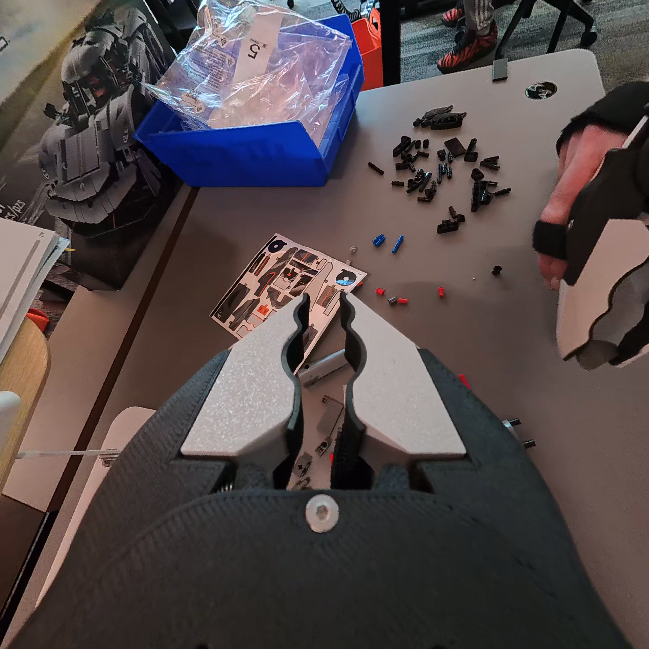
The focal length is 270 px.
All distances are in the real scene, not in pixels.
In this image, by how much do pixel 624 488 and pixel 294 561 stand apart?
0.943 feet

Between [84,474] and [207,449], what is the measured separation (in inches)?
15.64

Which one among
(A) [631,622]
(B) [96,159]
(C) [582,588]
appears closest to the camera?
(C) [582,588]

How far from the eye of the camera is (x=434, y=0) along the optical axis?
1.803m

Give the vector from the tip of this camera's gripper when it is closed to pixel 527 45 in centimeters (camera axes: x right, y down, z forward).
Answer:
(107.1, -146.1, 128.7)

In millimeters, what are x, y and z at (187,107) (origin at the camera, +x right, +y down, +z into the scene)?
(-195, -308, 387)

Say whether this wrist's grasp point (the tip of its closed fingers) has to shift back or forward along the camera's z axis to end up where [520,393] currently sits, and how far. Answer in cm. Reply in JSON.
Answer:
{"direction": "forward", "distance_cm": 8.9}

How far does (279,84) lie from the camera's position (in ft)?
1.221

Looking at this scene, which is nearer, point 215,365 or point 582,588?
point 582,588

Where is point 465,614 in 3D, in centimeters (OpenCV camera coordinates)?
(2.0, 4.1, 3.9)

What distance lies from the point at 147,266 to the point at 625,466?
0.600 meters

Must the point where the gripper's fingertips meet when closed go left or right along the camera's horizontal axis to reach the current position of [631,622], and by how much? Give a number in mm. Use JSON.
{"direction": "right", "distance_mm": 199}

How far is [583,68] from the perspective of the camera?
1.176 feet

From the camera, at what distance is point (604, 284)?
162mm

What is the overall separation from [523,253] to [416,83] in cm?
35.0

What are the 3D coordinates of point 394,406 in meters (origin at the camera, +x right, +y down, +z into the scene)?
(0.019, 0.022, 0.074)

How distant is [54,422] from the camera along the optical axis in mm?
368

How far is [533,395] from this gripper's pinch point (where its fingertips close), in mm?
216

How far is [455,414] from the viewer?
7.2cm

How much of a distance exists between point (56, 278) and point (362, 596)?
7.199ft

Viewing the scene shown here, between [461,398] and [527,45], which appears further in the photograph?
[527,45]

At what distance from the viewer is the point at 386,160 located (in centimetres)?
38.9

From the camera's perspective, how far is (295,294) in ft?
1.087

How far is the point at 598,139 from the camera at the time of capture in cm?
16.0

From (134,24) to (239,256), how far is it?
1.164ft

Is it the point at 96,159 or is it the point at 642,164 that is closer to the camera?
the point at 642,164

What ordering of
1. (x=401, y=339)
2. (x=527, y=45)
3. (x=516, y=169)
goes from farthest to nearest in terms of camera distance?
(x=527, y=45) → (x=516, y=169) → (x=401, y=339)
